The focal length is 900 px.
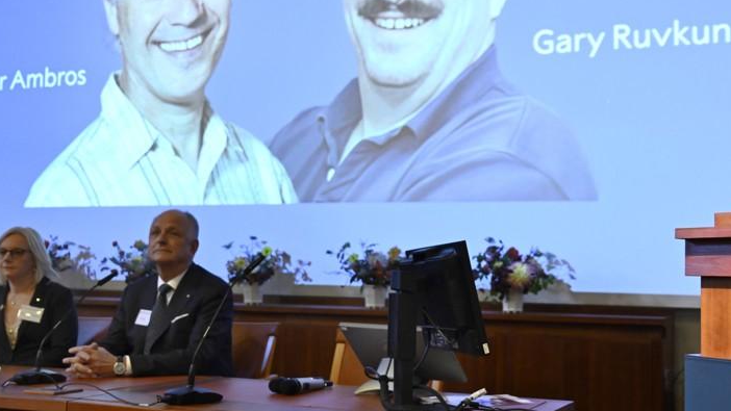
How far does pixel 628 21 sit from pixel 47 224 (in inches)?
148

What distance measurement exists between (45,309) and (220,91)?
2011 mm

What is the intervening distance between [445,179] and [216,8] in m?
1.76

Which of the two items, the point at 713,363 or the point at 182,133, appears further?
the point at 182,133

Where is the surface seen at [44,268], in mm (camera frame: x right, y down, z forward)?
(-1272, 253, 3825)

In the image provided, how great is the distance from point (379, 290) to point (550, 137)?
1.18m

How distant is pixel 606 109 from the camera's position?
4281 mm

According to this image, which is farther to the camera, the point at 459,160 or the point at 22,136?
the point at 22,136

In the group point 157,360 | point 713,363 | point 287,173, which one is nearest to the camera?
point 713,363

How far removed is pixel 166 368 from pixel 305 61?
2335 mm

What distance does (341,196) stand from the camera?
4.99 meters

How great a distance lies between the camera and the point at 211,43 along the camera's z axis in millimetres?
5392

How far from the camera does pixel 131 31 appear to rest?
5645mm

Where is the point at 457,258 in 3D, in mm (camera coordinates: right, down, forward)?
(227, 130, 2200)

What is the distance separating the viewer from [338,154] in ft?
16.4

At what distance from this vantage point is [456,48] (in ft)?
15.3

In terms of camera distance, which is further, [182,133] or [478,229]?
[182,133]

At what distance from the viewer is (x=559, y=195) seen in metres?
4.38

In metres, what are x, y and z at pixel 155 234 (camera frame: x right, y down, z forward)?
(-0.77, 0.11, 3.48)

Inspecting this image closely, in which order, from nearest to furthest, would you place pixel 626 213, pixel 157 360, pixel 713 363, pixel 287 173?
pixel 713 363 < pixel 157 360 < pixel 626 213 < pixel 287 173

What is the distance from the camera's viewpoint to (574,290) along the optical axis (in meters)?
4.34

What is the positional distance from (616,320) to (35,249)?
2.45m

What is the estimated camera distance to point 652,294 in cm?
416
